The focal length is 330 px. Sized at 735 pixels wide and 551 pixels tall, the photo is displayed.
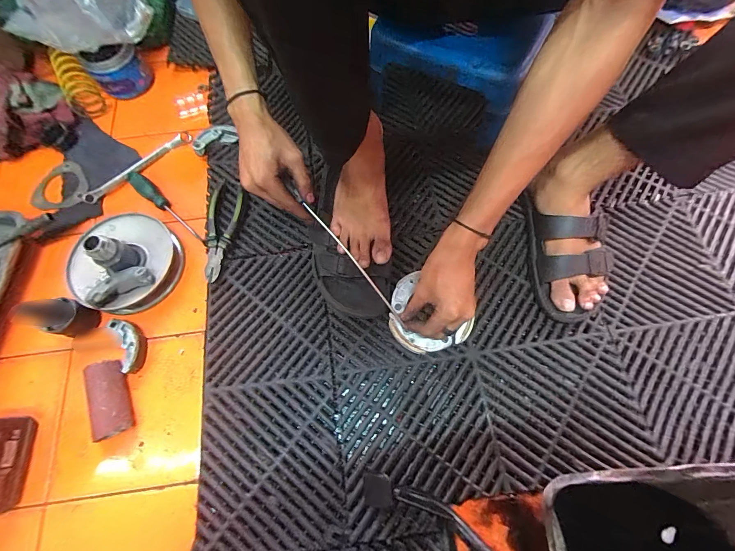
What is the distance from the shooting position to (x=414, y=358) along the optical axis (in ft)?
1.580

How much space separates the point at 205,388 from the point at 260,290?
159 millimetres

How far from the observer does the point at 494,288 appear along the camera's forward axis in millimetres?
514

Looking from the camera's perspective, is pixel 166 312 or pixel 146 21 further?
pixel 146 21

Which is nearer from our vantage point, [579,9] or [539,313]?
[579,9]

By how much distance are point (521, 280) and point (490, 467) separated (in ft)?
0.887

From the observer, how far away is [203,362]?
1.578 feet

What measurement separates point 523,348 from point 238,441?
1.381 feet

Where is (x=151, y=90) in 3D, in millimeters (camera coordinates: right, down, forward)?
(-424, -362, 643)

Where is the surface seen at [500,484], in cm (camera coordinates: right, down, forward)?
(16.8, 26.4, 41.5)

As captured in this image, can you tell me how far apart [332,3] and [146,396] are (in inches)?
25.26

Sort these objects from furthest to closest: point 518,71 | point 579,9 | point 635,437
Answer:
point 518,71 > point 635,437 > point 579,9

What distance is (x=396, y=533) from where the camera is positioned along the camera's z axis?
1.325 feet

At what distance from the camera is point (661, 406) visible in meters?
0.446

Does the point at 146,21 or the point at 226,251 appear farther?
the point at 146,21

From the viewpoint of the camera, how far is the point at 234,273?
0.523 metres

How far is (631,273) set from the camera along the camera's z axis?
51.5 cm

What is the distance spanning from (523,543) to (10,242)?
82.8 centimetres

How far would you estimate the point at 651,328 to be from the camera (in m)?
0.480

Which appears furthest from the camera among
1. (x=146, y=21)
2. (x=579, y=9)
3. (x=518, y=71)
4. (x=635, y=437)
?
(x=146, y=21)

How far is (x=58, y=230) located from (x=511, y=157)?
2.161ft

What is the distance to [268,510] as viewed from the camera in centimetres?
41.9

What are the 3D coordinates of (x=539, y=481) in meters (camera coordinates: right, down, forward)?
(0.217, 0.260, 0.413)
